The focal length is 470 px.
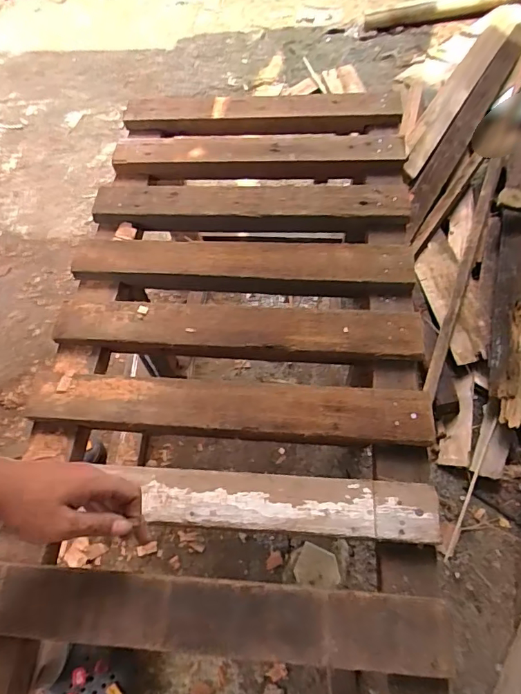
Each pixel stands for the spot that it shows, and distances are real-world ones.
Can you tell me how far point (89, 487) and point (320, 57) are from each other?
1689 mm

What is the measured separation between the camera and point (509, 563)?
2.700ft

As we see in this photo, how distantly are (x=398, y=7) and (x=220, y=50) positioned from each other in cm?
63.2

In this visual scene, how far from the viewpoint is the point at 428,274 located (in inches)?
41.45

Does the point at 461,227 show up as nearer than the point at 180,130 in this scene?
No

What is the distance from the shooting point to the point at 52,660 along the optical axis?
71.2cm

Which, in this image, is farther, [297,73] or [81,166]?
[297,73]

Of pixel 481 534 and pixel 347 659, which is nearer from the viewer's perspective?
pixel 347 659

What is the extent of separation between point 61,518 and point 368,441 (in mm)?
306

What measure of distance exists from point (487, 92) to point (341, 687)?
141.6cm

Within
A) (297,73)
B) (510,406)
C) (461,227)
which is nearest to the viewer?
(510,406)

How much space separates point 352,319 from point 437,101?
36.85 inches

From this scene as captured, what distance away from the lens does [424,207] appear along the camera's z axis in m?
1.079

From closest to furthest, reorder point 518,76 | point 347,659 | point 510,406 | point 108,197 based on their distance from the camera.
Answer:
point 347,659 < point 108,197 < point 510,406 < point 518,76

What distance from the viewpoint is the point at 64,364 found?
593 mm

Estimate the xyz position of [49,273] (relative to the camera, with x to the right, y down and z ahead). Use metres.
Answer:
(-0.537, -0.189, 1.190)

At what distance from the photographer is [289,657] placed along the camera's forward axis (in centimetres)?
42.1

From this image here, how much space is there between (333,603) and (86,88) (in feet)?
5.681

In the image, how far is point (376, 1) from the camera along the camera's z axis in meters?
1.720

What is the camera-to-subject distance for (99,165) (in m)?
1.350

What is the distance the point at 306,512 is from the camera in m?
0.471

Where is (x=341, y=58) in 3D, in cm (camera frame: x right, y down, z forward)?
(27.3, -97.2, 155.0)

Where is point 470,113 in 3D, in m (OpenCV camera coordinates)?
(0.546, -0.606, 1.200)
